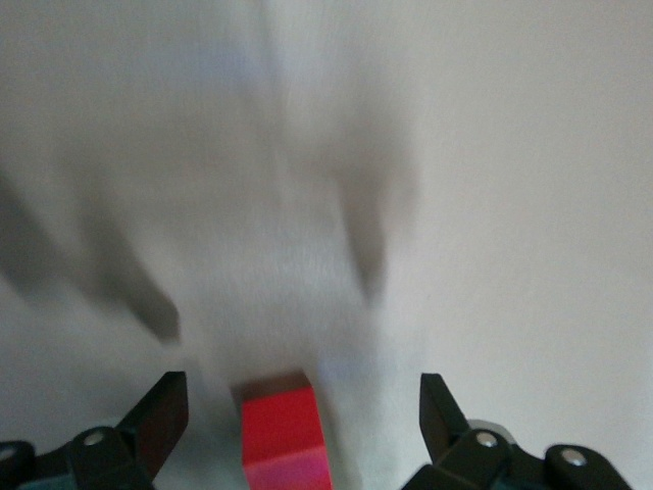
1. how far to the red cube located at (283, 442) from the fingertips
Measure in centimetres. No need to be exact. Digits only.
2
